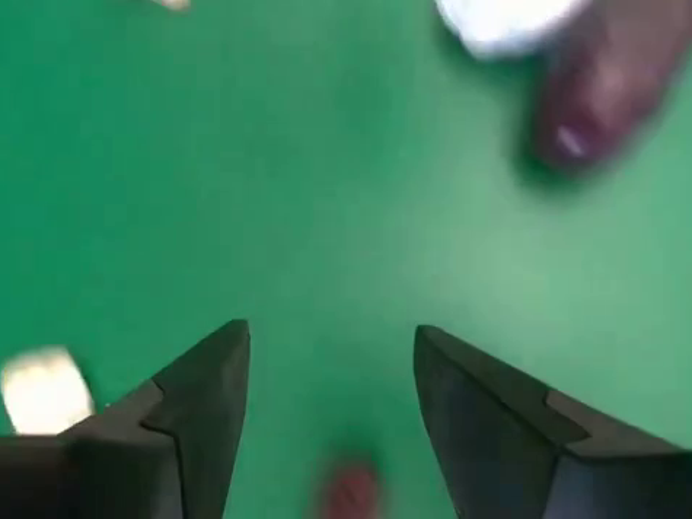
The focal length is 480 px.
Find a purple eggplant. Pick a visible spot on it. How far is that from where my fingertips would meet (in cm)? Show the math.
Where the fingertips would meet: pixel (338, 340), depth ≈ 10.9 cm
Purple eggplant: pixel (615, 67), depth ≈ 14.5 cm
Ahead = object depth - fingertip depth = 14.5 - 10.9 = 3.6 cm
Right of the fingertips ≈ 8.9 cm
Down from the fingertips ≈ -7.8 cm
Total distance = √(ahead² + right² + down²) = √(3.6² + 8.9² + (-7.8)²) = 12.4 cm
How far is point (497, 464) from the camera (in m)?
0.07
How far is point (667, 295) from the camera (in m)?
0.16
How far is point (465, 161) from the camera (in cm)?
19.0
